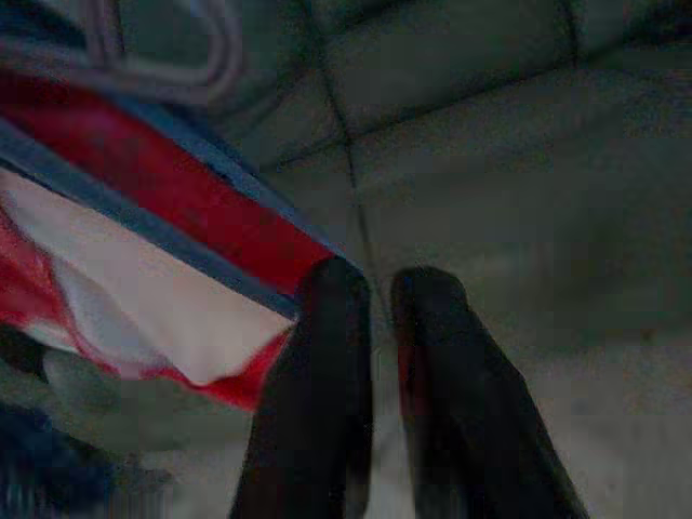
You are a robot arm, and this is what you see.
camera depth of the surface at (279, 295): 0.106 metres
depth reading for the surface at (648, 48): 0.774 metres
line length the surface at (563, 69) to the surface at (279, 295): 0.873 metres
closer one (the surface at (396, 296), the surface at (439, 122)): The surface at (396, 296)
d(the surface at (396, 296), the surface at (648, 48)): 0.945 metres
distance from camera to the surface at (200, 469): 0.842 metres
